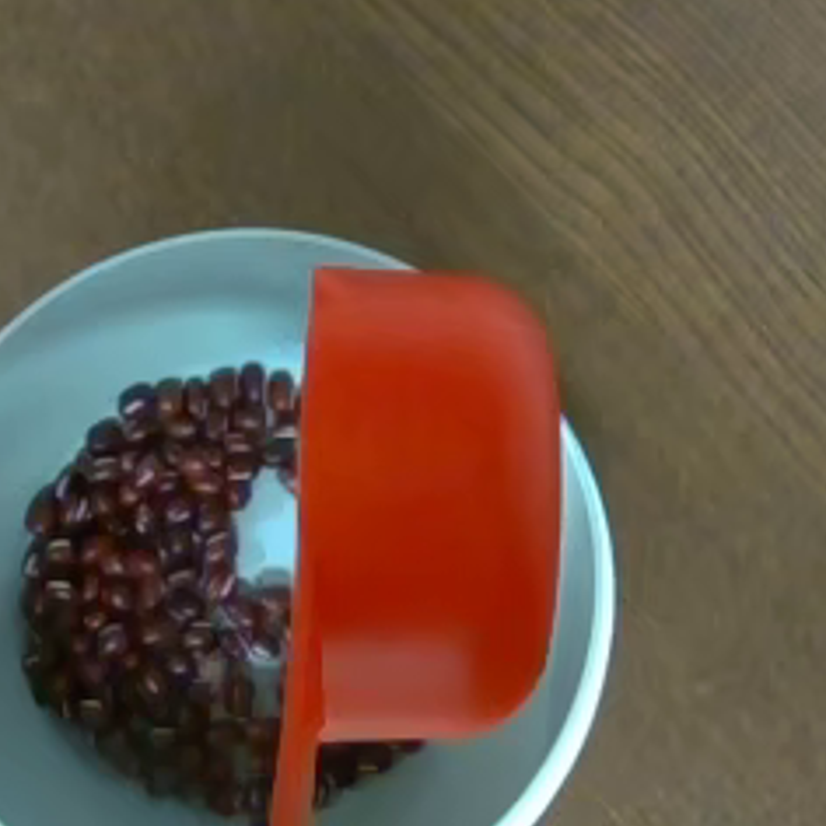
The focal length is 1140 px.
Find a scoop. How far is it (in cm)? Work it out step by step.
Position in the image: (428, 390)
Edges: (299, 561), (554, 581)
Span in pixels = √((554 − 299)² + (581 − 561)²) = 256 px
Real span ≈ 2.6 cm
Distance = focal length × real span / span in pixels = 1140 × 2.6 / 256 = 11.6 cm
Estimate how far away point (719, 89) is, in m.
0.306
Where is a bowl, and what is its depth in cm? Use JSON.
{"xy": [176, 309], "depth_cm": 21.6}
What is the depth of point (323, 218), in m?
0.295
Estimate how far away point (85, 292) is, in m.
0.201
